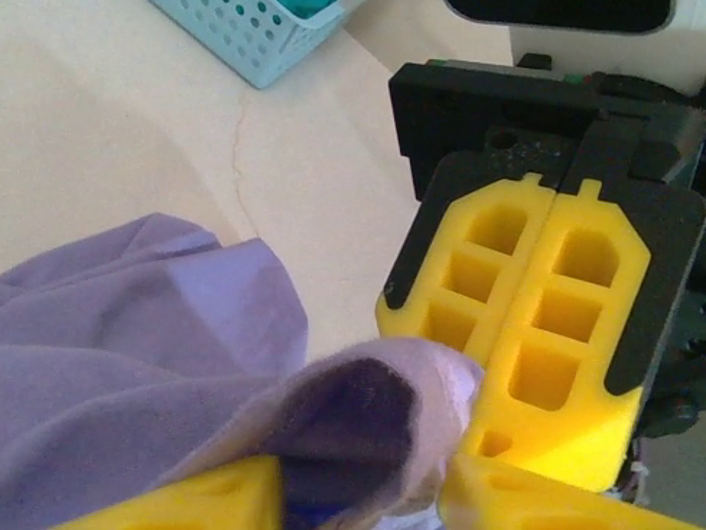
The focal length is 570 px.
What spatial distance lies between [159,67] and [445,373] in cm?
43.6

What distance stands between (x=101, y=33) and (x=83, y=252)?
226mm

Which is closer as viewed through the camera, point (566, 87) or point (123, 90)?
point (566, 87)

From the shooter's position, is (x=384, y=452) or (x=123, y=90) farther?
(x=123, y=90)

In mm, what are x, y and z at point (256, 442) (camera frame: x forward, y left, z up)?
(85, 15, -27)

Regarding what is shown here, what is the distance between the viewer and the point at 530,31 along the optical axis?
128mm

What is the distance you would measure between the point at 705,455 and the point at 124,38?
2.205ft

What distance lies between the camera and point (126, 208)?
1.223 ft

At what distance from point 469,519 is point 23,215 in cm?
34.3

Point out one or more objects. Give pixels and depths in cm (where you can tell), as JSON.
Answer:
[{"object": "basket", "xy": [210, 15], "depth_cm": 46.6}, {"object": "t-shirt", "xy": [81, 360]}]

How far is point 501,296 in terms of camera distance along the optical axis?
0.106 m

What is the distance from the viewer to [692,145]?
106mm

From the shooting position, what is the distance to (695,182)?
0.124 meters

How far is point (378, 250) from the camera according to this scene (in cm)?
47.8

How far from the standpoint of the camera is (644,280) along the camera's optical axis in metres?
0.097

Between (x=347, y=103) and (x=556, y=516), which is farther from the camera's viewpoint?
(x=347, y=103)

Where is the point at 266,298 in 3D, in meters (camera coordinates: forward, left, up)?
(0.352, 0.054, -0.021)

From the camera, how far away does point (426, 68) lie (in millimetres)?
140
